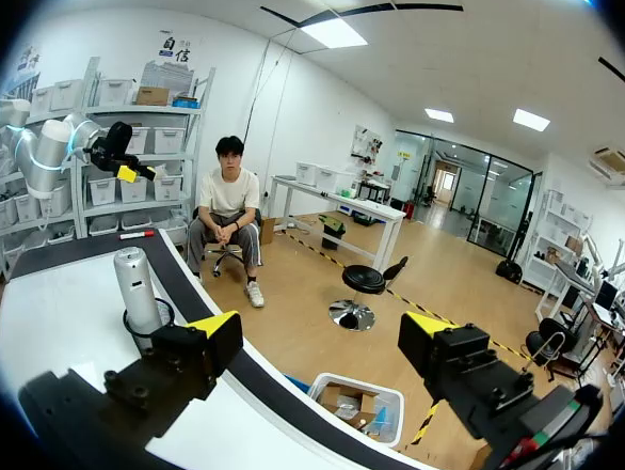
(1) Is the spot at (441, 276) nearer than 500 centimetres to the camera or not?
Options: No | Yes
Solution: Yes
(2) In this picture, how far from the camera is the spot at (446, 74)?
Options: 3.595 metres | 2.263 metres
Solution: 2.263 metres
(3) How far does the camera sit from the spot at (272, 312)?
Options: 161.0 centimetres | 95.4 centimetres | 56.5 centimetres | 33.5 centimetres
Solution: 161.0 centimetres
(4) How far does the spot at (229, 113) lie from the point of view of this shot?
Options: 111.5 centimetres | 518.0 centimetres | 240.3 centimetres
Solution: 240.3 centimetres
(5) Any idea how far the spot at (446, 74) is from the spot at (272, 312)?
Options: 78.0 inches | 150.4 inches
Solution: 150.4 inches
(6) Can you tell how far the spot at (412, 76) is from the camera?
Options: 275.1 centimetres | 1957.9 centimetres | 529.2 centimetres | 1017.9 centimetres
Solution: 275.1 centimetres
